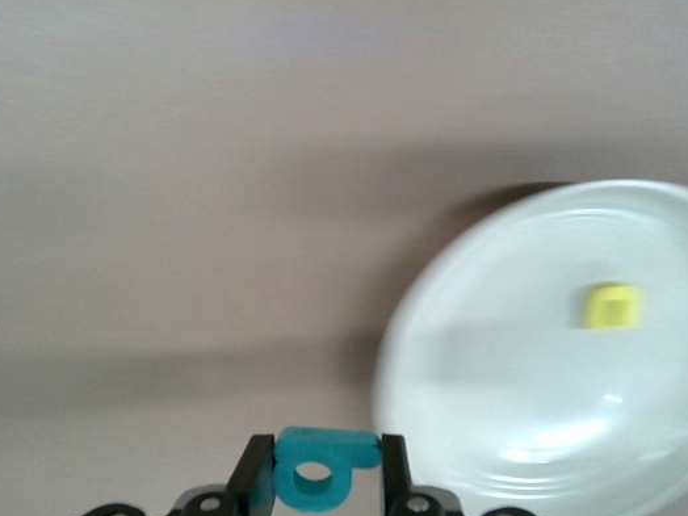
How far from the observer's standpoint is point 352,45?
210mm

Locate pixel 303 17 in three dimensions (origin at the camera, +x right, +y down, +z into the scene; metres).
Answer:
(-0.016, -0.095, 0.206)

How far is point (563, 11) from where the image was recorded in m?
0.211

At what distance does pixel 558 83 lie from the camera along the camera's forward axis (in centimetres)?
21.9

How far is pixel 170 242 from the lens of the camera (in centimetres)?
23.0

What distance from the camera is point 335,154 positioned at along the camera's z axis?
0.732 feet

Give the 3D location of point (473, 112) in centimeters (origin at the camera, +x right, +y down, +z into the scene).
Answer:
(5.6, -6.3, 22.1)

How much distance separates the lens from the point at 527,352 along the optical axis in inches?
10.02

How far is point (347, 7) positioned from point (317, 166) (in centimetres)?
6.4

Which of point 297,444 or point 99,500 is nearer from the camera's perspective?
point 297,444

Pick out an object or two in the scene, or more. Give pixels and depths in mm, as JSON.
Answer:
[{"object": "beige plate", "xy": [557, 477], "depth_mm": 277}]

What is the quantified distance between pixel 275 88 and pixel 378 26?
49 millimetres

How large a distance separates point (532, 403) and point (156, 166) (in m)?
0.219

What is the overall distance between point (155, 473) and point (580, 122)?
10.79 inches

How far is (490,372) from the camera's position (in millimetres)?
256

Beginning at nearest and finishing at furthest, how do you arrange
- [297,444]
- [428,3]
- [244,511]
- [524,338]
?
[244,511] → [297,444] → [428,3] → [524,338]

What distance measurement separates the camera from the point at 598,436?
0.274 m

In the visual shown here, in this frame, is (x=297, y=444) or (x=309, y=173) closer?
(x=297, y=444)
